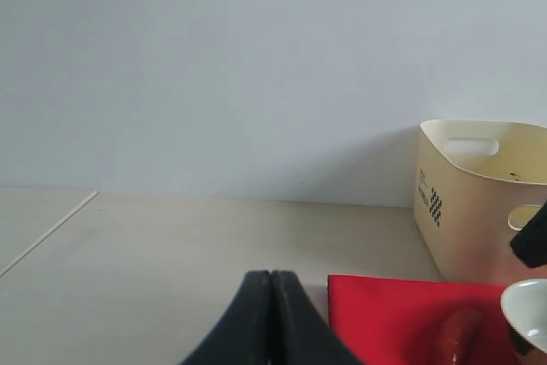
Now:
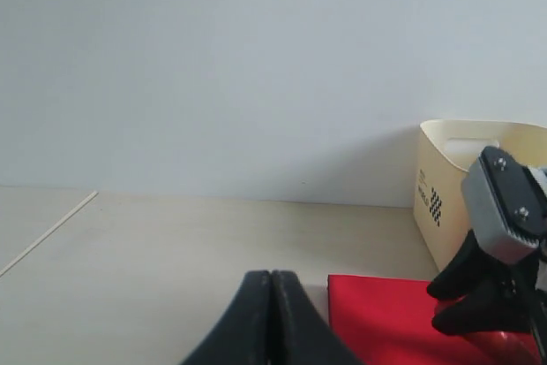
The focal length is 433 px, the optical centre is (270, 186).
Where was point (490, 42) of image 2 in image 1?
[490, 42]
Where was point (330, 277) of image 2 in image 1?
[330, 277]
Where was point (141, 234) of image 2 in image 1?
[140, 234]
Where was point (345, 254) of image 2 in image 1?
[345, 255]
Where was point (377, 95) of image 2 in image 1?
[377, 94]
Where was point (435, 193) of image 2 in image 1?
[435, 194]
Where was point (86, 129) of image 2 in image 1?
[85, 128]
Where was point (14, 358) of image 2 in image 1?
[11, 358]
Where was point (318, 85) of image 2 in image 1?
[317, 84]
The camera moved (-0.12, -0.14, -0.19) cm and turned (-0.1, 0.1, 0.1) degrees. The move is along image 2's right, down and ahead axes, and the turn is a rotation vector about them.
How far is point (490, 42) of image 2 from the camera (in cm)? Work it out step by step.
Same point in image 1: (490, 42)
Lens distortion: small
Without the rotation = (490, 42) rotated by (0.1, -0.1, -0.1) degrees = (489, 41)
Disparity in x = 489 - 490 = -1 px, too small to triangulate
Depth ≈ 55.8 cm
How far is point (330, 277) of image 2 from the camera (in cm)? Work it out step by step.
Same point in image 1: (330, 277)
Lens distortion: small
Without the rotation = (330, 277) rotated by (0.1, -0.1, -0.1) degrees = (329, 276)
Disparity in x = 329 - 330 = -1 px, too small to triangulate
Depth ≈ 46.9 cm
